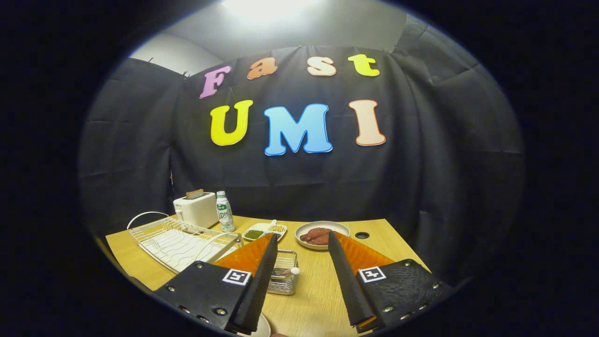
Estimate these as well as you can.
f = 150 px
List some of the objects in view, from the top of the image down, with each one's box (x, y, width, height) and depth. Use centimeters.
yellow letter U: [210, 100, 43, 46], 79.6 cm
pink letter I: [349, 100, 37, 46], 71.6 cm
blue letter M: [264, 103, 69, 53], 74.5 cm
white green bottle: [216, 191, 19, 41], 54.3 cm
white toaster: [173, 192, 46, 36], 52.2 cm
white divided dish: [242, 220, 45, 22], 59.5 cm
white round plate: [295, 221, 55, 29], 57.4 cm
reddish brown meat: [300, 227, 31, 15], 53.4 cm
reddish brown meat: [307, 234, 22, 11], 47.9 cm

